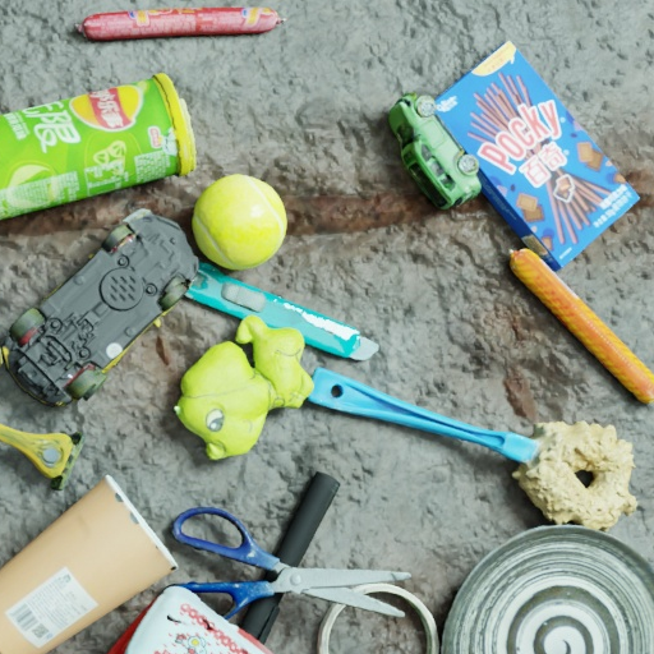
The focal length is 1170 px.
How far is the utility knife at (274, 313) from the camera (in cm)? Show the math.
Edges: (195, 278), (370, 358)
Real size across the view: about 13.7 cm
Size in pixels = sqrt((370 - 195)^2 + (358 - 278)^2) = 192 px
Depth = focal length * real size / size in pixels = 1170 * 13.7 / 192 = 83.5 cm
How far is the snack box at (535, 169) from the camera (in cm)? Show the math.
Edges: (464, 73), (598, 236)
Real size across the view: about 15.8 cm
Size in pixels = sqrt((598 - 464)^2 + (236 - 73)^2) = 211 px
Depth = focal length * real size / size in pixels = 1170 * 15.8 / 211 = 87.6 cm
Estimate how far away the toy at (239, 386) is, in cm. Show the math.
Edges: (189, 431), (301, 335)
Real size across the view: about 10.4 cm
Size in pixels = sqrt((301 - 189)^2 + (431 - 335)^2) = 148 px
Depth = focal length * real size / size in pixels = 1170 * 10.4 / 148 = 82.2 cm
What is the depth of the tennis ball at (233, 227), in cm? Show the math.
Edges: (239, 173), (239, 270)
Real size across the view: about 6.7 cm
Size in pixels = 270 - 173 = 97 px
Depth = focal length * real size / size in pixels = 1170 * 6.7 / 97 = 80.8 cm
